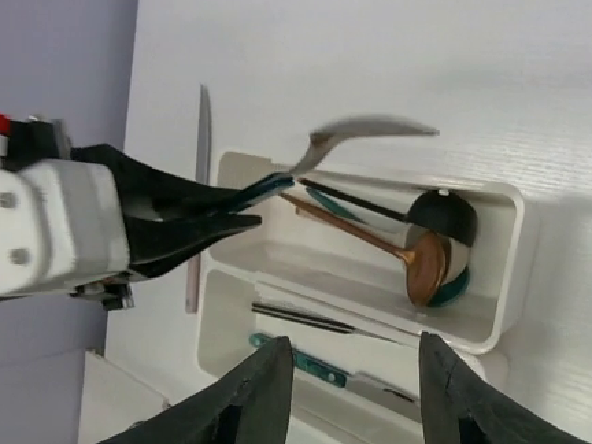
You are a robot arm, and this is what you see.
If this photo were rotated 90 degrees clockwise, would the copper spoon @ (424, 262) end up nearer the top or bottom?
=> bottom
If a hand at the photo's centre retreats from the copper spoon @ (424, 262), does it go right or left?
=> left
